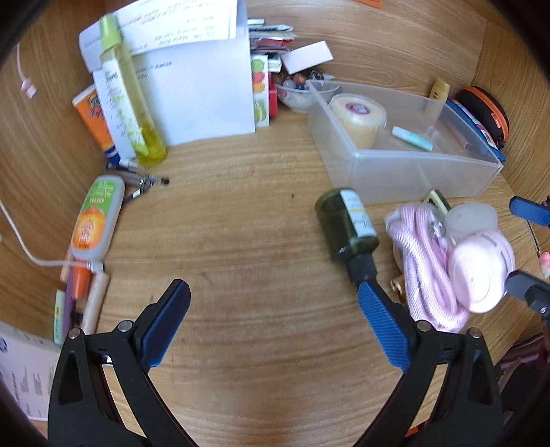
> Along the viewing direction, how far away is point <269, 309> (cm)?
Around 15.2 cm.
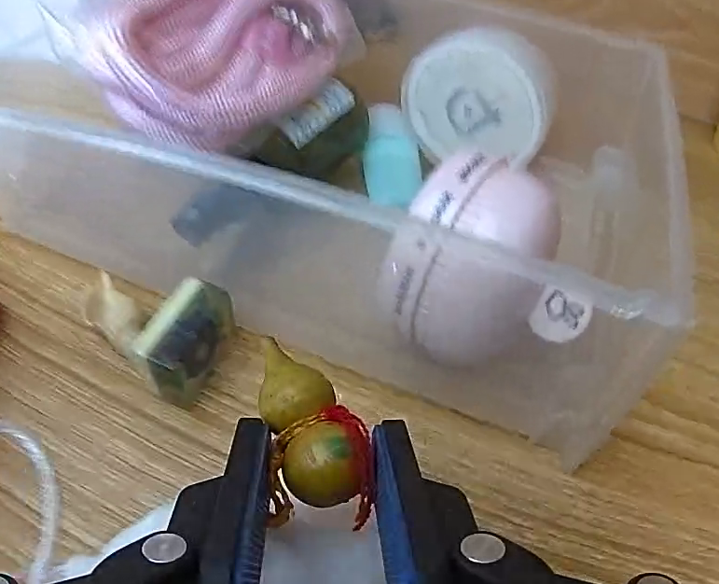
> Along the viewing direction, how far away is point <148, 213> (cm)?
Around 16.7 cm.
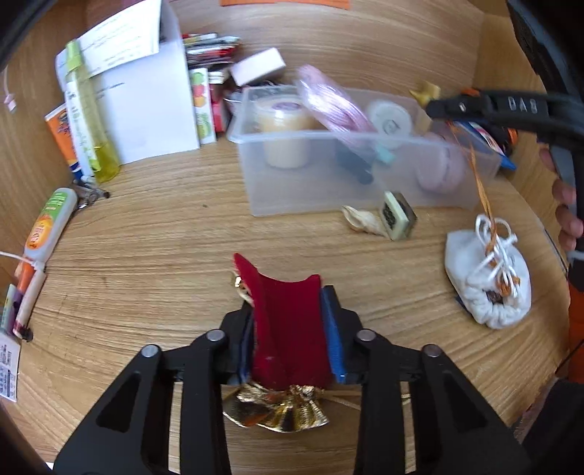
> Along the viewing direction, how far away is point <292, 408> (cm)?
Around 7.6 cm.
